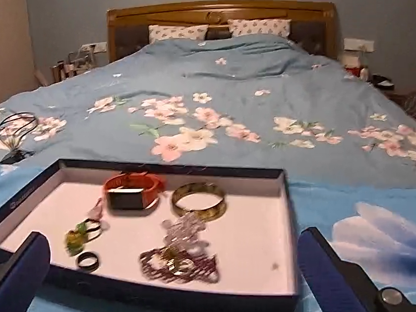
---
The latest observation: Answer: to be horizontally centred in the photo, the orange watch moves right.
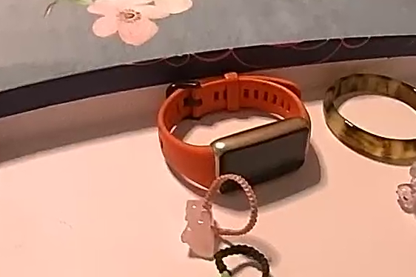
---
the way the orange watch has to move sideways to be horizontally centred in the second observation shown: left.
